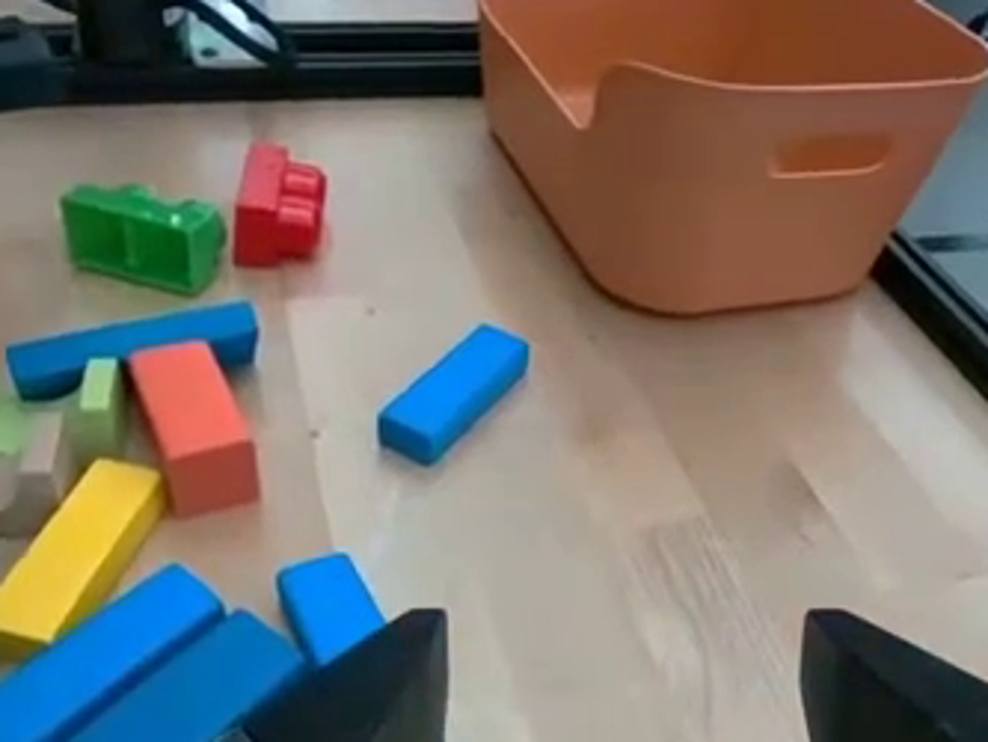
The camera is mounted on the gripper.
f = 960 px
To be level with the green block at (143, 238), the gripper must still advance 0.332 m.
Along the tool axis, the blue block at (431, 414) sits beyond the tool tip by 0.257 m.
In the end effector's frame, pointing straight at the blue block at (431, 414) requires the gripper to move down.
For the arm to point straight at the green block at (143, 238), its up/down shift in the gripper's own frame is 0.006 m up.
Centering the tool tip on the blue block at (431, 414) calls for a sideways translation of 0.051 m to the left.
